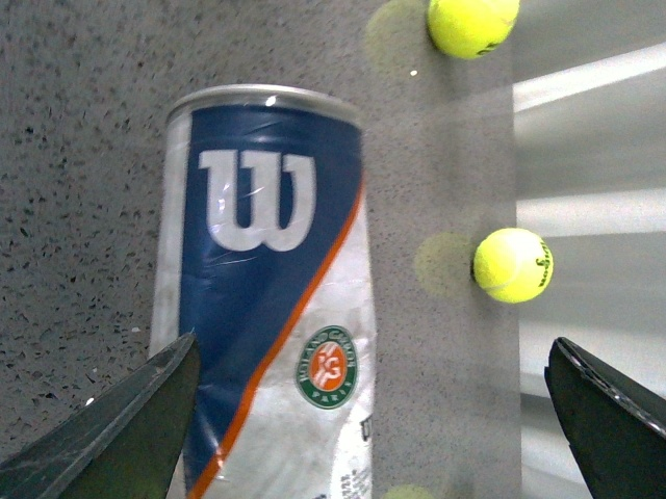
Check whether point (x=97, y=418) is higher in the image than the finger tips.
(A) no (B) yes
A
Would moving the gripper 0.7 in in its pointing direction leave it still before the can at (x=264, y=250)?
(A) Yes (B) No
A
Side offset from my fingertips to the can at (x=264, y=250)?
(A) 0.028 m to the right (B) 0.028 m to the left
B
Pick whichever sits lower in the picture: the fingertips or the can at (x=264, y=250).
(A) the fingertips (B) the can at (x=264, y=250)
A
